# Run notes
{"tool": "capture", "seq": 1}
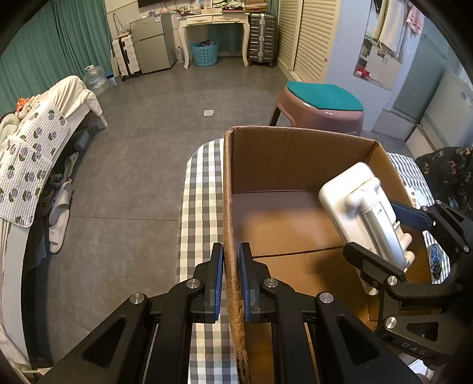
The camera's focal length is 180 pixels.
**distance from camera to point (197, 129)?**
about 43.5 in

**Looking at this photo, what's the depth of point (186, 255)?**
about 8.6 in

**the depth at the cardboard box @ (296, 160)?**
about 7.5 in

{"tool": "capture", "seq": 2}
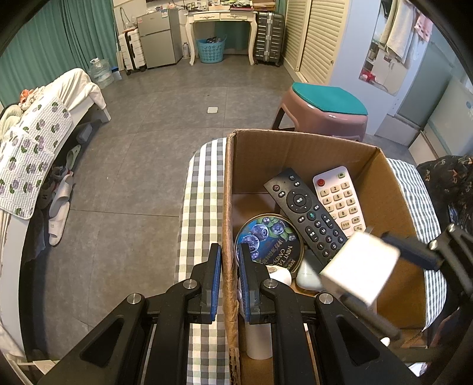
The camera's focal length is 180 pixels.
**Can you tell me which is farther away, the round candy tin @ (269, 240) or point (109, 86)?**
point (109, 86)

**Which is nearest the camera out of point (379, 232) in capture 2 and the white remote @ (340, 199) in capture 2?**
point (379, 232) in capture 2

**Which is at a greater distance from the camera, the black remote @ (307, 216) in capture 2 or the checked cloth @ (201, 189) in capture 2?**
the checked cloth

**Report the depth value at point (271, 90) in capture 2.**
about 54.3 in

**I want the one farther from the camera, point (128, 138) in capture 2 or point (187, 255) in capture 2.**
point (128, 138) in capture 2

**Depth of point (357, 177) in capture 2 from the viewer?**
about 7.5 in

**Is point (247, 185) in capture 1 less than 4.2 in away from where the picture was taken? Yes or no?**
no

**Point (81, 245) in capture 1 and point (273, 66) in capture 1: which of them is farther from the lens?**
point (273, 66) in capture 1

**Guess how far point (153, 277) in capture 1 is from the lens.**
about 26.7 in

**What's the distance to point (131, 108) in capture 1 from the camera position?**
about 52.6 in

